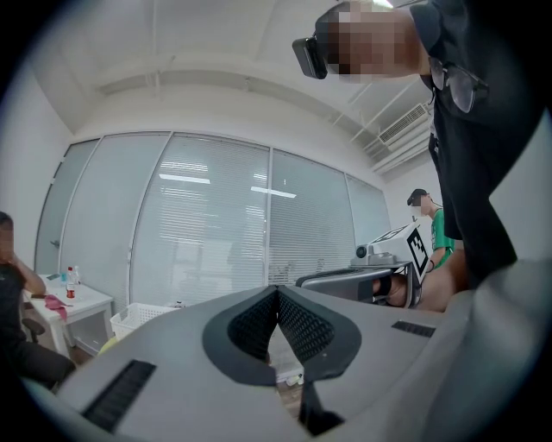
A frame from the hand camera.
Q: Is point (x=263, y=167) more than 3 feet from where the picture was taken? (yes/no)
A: yes
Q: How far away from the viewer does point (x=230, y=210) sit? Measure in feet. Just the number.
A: 3.4
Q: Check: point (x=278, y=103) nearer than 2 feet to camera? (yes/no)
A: no
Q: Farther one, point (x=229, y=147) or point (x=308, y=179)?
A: point (x=308, y=179)
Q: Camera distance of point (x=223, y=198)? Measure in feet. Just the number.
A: 3.4
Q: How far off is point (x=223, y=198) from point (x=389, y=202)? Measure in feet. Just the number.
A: 9.1
